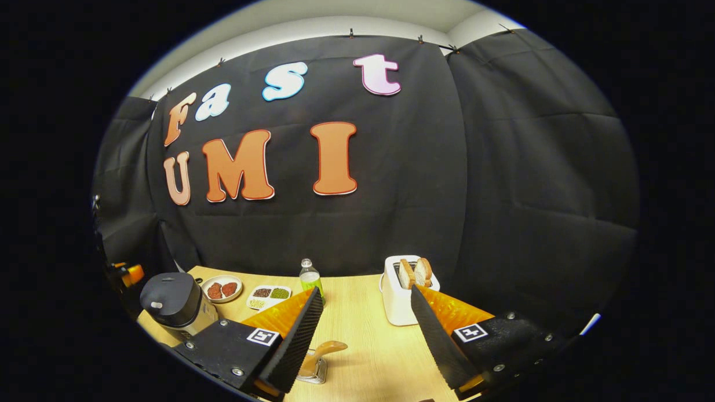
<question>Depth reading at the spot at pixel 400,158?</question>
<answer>68.7 centimeters</answer>
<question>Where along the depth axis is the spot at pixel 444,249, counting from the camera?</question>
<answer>76.0 centimeters</answer>
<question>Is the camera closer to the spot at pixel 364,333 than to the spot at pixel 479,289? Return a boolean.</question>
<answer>True</answer>
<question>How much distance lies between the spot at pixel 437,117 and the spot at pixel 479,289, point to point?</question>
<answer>85.3 centimeters</answer>
